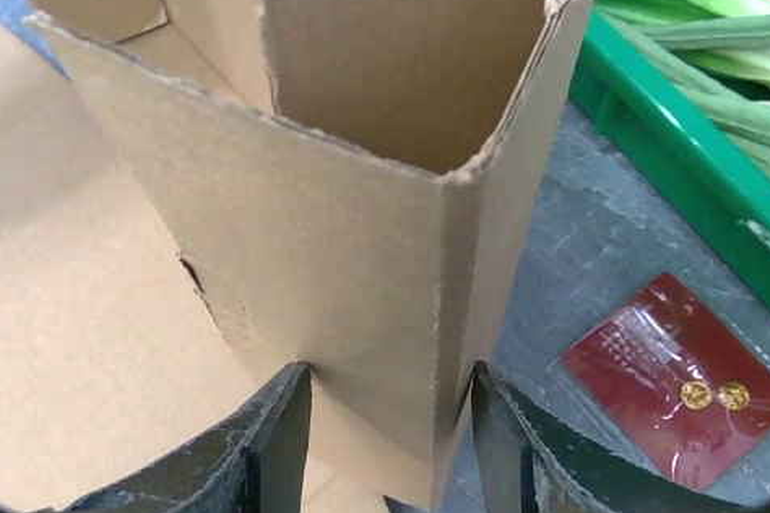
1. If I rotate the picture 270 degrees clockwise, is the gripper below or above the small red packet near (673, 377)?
Below
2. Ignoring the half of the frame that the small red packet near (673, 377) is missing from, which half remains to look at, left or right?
Right
